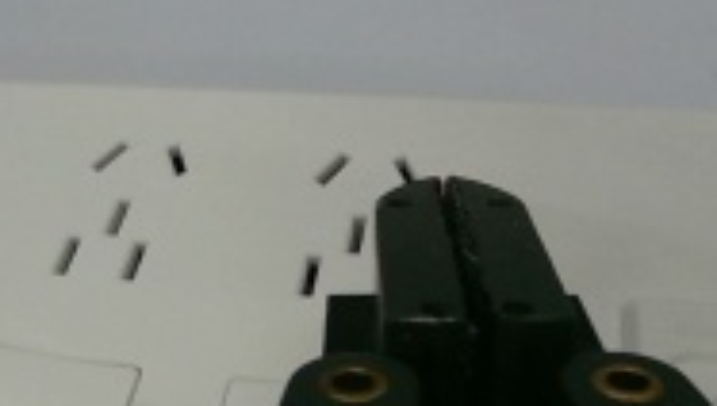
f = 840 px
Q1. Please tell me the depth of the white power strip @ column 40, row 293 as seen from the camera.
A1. ~14.2cm

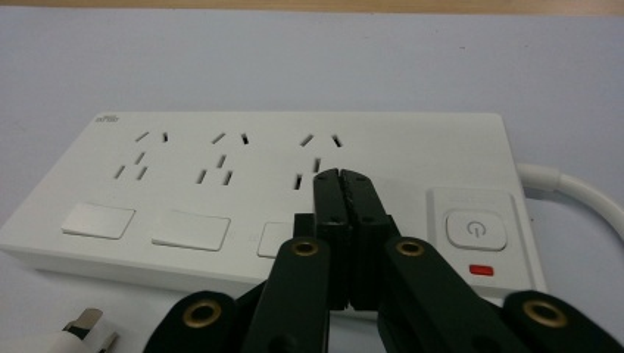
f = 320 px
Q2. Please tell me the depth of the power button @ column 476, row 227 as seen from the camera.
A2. ~10.5cm

